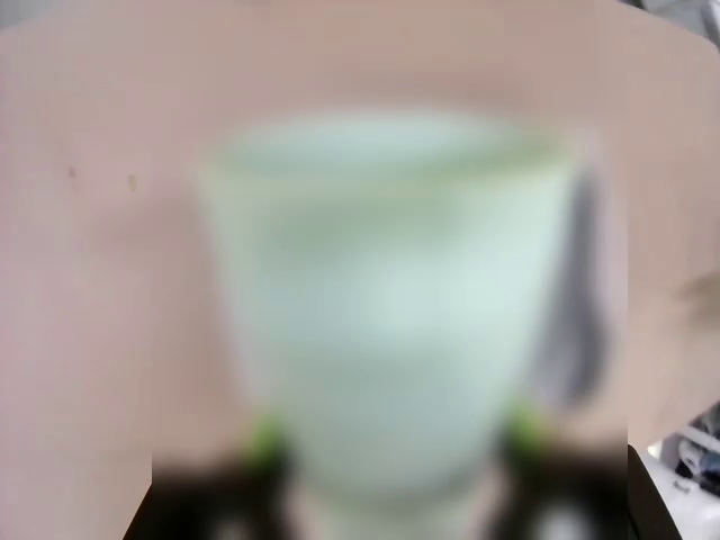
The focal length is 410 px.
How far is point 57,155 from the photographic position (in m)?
0.26

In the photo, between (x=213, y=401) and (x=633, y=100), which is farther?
(x=633, y=100)

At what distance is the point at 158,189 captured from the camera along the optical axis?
0.29 metres

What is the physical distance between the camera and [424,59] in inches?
12.61

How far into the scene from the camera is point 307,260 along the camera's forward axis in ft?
0.98

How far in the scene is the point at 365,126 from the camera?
31.4 cm

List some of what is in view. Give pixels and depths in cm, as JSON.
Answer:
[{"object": "cup", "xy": [388, 305], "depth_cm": 30.1}]

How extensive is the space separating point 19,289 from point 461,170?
0.40m

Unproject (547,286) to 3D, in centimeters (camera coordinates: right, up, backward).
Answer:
(17.5, -0.9, -35.4)

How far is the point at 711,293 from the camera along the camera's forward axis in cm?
44.5

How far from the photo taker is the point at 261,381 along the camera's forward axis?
0.32 meters

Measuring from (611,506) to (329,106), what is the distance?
31.6cm

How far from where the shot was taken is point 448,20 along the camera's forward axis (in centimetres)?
32.1

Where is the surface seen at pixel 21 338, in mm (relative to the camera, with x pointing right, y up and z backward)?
(-303, -55, -272)

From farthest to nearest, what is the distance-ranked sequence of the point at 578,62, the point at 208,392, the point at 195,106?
the point at 578,62, the point at 208,392, the point at 195,106

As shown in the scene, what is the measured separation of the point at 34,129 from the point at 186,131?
5.87 inches

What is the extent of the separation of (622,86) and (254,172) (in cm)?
41.8

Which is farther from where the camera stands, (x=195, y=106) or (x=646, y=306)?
(x=646, y=306)
